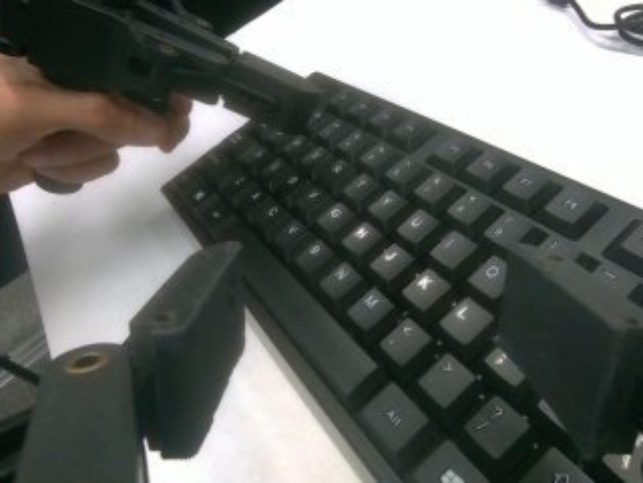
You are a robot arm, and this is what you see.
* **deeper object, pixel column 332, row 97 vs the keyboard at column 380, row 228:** Pixel column 332, row 97.
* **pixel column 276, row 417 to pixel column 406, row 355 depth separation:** 24mm.
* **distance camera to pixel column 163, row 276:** 240mm.
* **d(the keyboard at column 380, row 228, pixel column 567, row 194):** 73mm.
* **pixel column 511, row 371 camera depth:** 129mm.
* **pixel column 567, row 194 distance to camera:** 159mm.
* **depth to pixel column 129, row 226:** 281mm.
